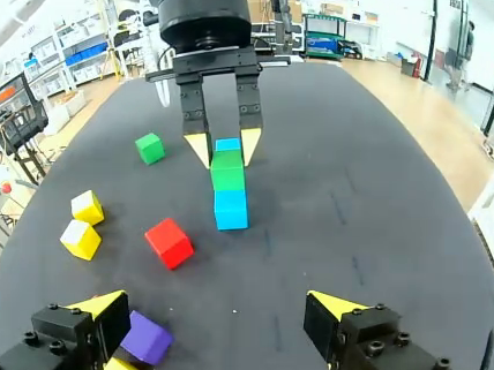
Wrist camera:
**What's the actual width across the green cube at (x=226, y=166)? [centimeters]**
2.8 cm.

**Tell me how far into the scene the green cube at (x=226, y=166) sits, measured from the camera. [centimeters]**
22.1 cm.

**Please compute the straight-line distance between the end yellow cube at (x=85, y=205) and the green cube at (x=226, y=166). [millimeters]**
169 mm.

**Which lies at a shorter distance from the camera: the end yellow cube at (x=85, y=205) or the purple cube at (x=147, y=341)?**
The purple cube.

